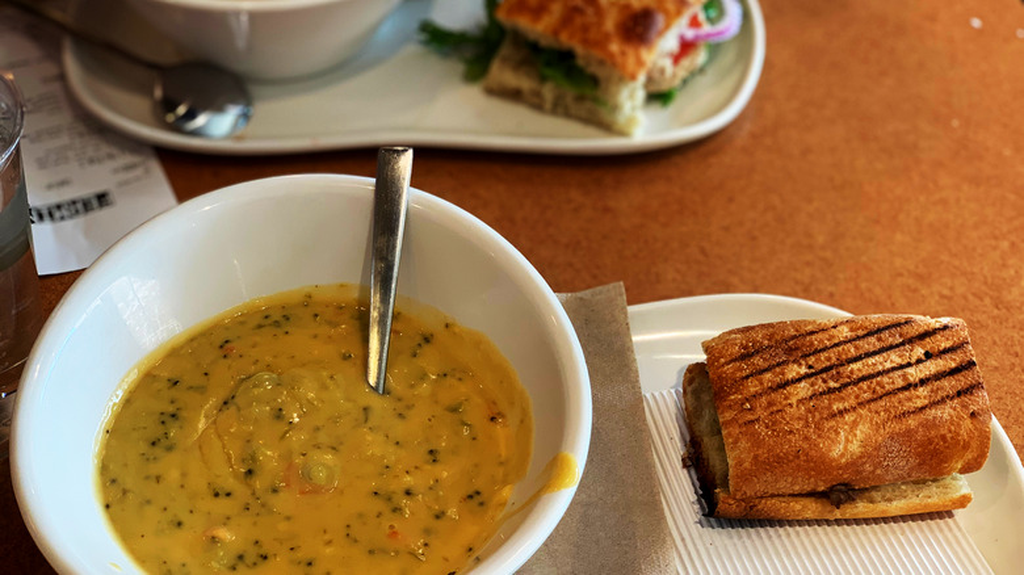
> Measure longest side of the bread roll sandwich at (x=838, y=418). I need it in centimeters.
Around 11.5 centimeters.
> How broad is the bread roll sandwich at (x=838, y=418)? I need it in centimeters.
Around 7.6 centimeters.
